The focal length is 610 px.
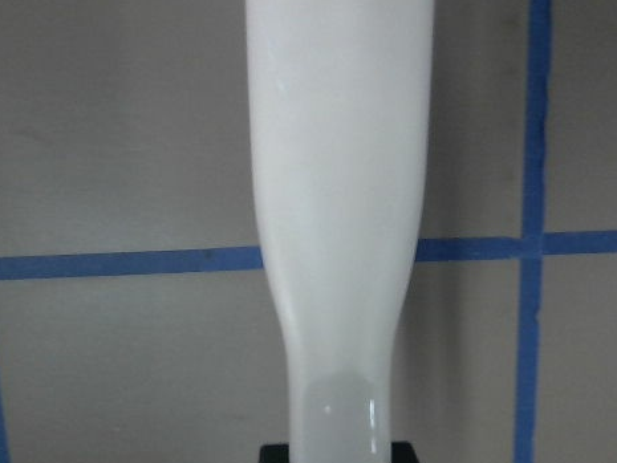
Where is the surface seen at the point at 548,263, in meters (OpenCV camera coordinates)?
(0.104, 0.014, 0.267)

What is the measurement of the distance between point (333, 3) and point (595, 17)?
0.537 feet

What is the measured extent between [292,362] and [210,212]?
0.398 ft

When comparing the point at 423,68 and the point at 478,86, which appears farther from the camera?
the point at 478,86

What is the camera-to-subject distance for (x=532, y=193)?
0.857ft

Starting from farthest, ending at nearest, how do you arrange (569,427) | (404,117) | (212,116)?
(569,427), (212,116), (404,117)

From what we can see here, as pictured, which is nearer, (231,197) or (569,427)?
(231,197)

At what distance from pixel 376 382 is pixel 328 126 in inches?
2.36

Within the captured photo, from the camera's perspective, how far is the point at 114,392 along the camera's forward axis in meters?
0.266

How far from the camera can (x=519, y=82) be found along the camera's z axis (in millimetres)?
254

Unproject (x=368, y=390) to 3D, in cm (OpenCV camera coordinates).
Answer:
(1.4, 3.7, 14.1)

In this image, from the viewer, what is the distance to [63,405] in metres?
0.266

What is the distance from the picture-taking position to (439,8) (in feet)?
0.812

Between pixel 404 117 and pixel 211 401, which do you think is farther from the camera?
pixel 211 401

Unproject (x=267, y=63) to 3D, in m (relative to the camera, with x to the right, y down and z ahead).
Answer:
(-0.010, -0.039, 0.143)

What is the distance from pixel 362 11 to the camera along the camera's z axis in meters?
0.136

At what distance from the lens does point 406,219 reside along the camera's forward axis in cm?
14.5

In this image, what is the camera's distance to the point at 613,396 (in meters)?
0.278

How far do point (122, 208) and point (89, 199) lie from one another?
0.014m

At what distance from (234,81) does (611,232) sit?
0.172m

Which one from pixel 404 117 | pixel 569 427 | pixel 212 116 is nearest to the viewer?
pixel 404 117

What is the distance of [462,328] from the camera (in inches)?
10.59

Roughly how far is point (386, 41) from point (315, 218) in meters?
0.042
